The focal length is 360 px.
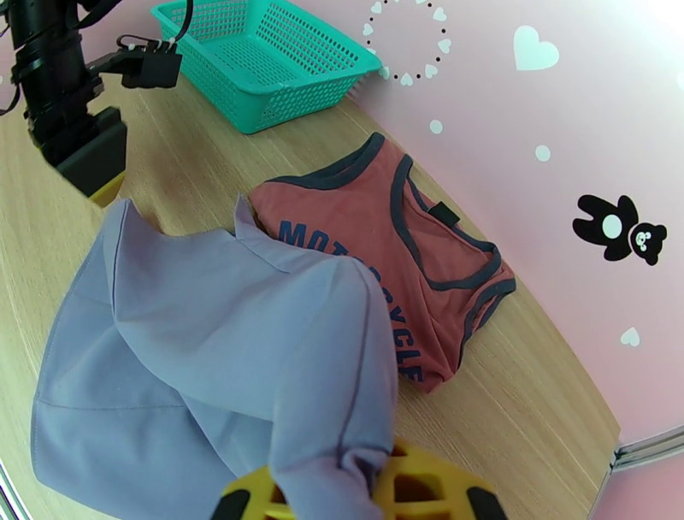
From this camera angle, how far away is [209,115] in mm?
448

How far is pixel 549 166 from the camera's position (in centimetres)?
41.9

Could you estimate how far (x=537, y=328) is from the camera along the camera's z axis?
0.48 meters

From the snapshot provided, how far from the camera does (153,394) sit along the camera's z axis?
0.26 m

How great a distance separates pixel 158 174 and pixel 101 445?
307 mm

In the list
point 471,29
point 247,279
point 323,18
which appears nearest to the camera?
point 247,279

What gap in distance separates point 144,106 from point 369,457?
539mm

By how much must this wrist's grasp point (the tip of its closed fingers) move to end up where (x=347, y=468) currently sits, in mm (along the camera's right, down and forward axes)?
(-3, -8, -24)

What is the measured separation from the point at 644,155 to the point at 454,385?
0.38 m

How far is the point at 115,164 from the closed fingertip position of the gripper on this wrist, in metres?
0.23

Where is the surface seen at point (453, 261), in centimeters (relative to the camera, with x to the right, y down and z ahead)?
(12.8, -1.0, 44.7)

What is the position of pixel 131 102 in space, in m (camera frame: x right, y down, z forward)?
(-0.330, -0.248, 0.410)

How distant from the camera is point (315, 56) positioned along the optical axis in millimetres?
543

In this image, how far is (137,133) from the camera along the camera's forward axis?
15.29 inches

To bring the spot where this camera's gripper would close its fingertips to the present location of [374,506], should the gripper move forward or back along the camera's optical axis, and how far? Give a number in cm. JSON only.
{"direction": "back", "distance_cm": 3.4}

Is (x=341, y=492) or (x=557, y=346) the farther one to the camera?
(x=557, y=346)

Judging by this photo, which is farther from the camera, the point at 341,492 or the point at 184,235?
the point at 184,235

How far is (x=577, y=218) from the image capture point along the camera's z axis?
0.42 m

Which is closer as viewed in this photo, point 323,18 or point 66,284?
point 66,284

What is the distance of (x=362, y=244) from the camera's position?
1.325 feet

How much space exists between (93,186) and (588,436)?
2.226 feet

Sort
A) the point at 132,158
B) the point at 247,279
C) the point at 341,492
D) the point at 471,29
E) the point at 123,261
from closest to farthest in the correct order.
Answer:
the point at 341,492, the point at 123,261, the point at 247,279, the point at 132,158, the point at 471,29

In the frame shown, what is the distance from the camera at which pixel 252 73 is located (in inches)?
20.73

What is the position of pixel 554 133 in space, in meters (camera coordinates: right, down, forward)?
(0.267, -0.179, 0.393)

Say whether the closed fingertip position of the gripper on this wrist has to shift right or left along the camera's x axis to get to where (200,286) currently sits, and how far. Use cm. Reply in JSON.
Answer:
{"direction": "left", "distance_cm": 14.0}

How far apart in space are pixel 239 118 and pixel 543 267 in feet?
1.57

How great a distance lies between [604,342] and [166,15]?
89.6cm
